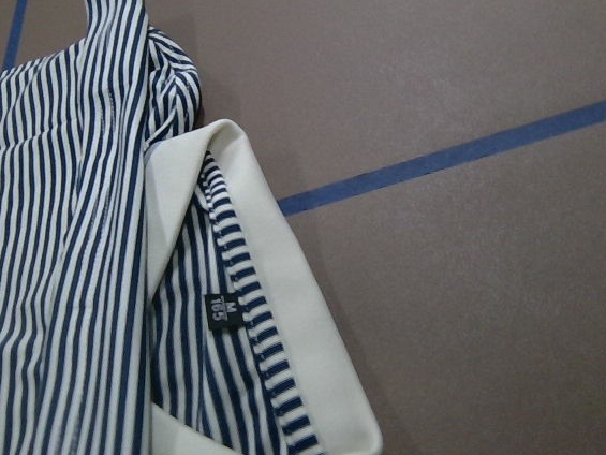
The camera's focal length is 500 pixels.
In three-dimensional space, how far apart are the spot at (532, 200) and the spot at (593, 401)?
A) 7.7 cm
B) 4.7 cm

A

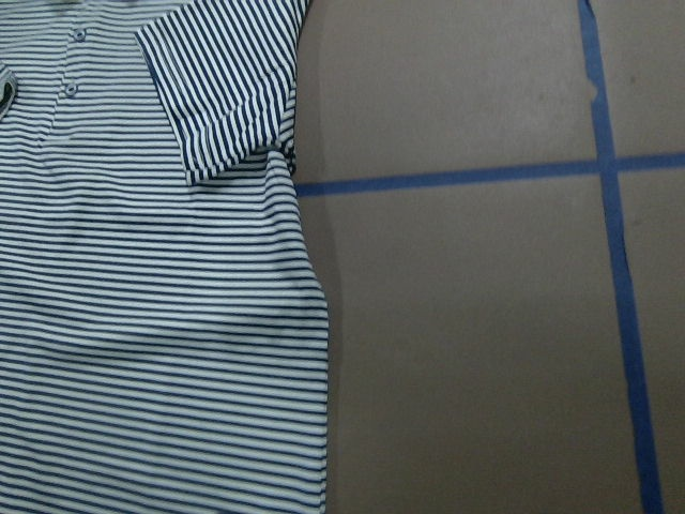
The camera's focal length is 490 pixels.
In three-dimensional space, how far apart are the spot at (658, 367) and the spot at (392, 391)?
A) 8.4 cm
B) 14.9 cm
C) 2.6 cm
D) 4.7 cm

B

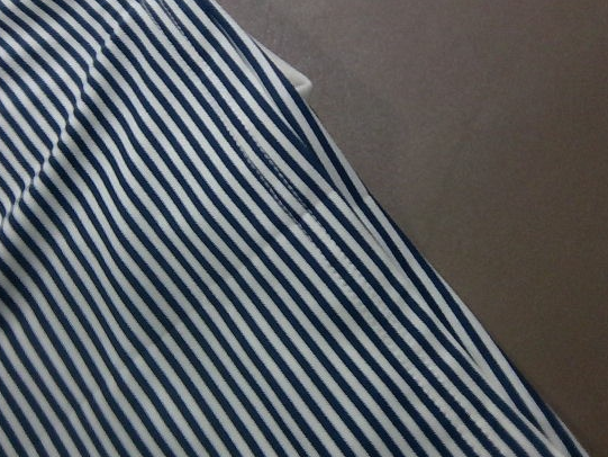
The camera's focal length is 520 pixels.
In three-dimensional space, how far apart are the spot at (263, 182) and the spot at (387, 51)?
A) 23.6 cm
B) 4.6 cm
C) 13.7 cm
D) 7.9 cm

D

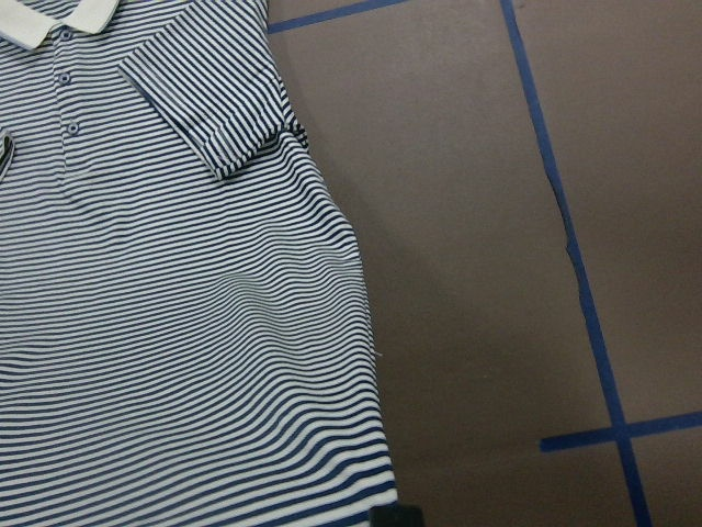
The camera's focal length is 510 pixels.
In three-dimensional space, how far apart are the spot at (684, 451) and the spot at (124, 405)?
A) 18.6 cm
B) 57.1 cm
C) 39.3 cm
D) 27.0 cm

C

